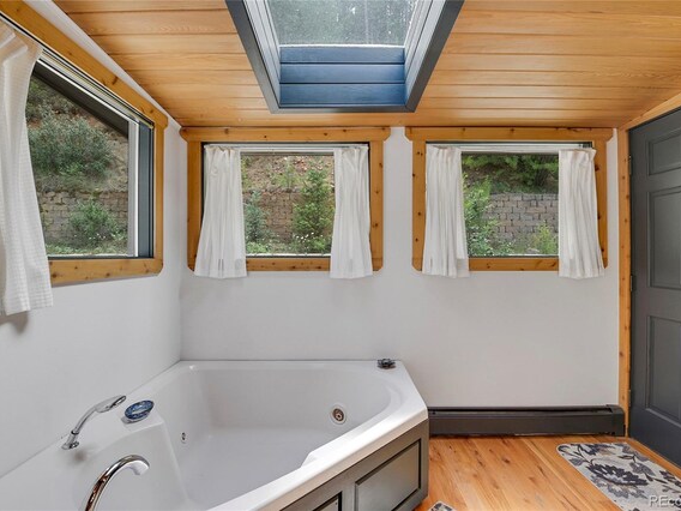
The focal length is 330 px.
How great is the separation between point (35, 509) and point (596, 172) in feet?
10.5

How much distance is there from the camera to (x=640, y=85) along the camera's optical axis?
1691mm

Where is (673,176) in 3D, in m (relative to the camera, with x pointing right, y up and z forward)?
(1.89, 0.45, 1.88)

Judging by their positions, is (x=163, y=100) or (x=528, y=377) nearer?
(x=163, y=100)

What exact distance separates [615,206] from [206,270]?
2749 mm

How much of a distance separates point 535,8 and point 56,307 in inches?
80.8

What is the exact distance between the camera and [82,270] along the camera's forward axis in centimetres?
136

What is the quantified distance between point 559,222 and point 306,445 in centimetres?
214

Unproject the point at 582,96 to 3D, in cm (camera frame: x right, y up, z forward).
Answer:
(131, 86, 180)

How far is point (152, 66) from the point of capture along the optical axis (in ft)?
5.04

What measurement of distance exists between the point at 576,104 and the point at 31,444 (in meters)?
2.94

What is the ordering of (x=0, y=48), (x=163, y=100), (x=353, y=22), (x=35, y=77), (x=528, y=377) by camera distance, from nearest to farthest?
(x=0, y=48)
(x=35, y=77)
(x=353, y=22)
(x=163, y=100)
(x=528, y=377)

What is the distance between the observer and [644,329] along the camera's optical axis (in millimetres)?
2070

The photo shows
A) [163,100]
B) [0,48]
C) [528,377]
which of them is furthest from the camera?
[528,377]

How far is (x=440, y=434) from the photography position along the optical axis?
2161 millimetres

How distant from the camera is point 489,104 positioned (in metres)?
1.90

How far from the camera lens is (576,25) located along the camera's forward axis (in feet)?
4.13

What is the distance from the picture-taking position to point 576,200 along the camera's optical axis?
7.12 ft

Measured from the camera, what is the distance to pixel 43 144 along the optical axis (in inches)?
50.5

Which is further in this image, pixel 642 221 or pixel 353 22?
pixel 642 221

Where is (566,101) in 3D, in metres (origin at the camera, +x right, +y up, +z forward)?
(1.26, 0.86, 1.85)

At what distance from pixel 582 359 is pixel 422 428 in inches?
55.5

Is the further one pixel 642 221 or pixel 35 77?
pixel 642 221
